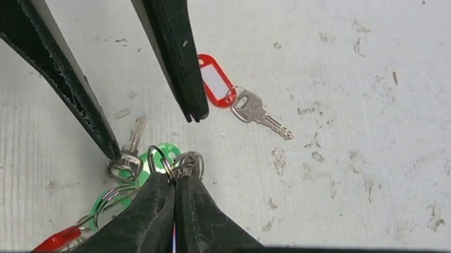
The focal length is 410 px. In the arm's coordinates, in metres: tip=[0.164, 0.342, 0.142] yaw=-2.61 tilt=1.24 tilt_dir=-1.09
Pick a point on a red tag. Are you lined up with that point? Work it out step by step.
Red tag: pixel (219, 90)
Spot straight below the gripper: (143, 234)
Offset right in the image ≈ 0.056 m
Offset up in the image ≈ 0.112 m
Image right, in the arm's axes = (cos(yaw), sin(yaw)) = (cos(-2.61), sin(-2.61)) = (-0.862, -0.507)
Image up, in the arm's axes = (-sin(yaw), cos(yaw)) = (0.507, -0.862)
Move = offset right × image right + offset up × image up = 0.056 × (-0.862, -0.507) + 0.112 × (0.507, -0.862) = (0.009, -0.125) m
New position = tip + move = (0.164, 0.342) + (0.009, -0.125) = (0.173, 0.217) m
Distance to move = √(0.009² + (-0.125)²) = 0.125 m
Lined up (within 0.02 m)? 0.125 ≥ 0.02, so no
